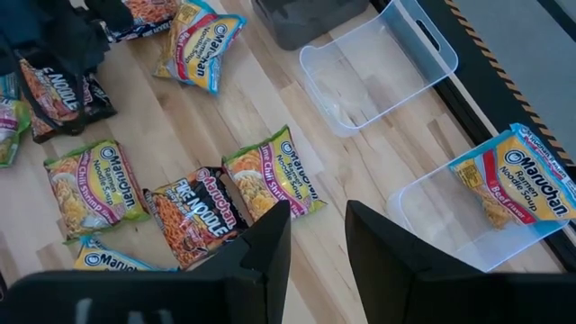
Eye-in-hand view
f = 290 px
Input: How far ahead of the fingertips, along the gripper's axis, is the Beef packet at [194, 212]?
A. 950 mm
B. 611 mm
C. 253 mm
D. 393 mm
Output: C. 253 mm
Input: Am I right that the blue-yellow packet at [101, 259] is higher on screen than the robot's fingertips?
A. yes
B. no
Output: B. no
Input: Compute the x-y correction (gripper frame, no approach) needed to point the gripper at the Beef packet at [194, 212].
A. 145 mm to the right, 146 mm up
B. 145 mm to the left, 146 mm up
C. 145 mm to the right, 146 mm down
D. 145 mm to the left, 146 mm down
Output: D. 145 mm to the left, 146 mm down
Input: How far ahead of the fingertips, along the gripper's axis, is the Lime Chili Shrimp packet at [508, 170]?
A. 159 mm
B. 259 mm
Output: B. 259 mm
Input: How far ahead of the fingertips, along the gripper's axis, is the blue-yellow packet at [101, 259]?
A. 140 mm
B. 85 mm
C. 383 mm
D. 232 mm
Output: D. 232 mm
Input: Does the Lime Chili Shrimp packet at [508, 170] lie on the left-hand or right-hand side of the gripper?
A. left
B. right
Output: B. right
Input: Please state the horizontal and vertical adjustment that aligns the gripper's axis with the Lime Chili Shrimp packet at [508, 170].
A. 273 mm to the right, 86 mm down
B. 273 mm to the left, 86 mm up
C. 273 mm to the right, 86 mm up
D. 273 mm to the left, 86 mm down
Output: A. 273 mm to the right, 86 mm down
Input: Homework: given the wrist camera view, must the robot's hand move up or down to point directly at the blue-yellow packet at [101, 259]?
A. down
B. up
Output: A. down
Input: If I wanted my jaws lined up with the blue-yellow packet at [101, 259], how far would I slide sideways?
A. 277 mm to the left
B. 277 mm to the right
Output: A. 277 mm to the left
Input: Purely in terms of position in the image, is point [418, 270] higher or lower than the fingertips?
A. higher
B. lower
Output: B. lower
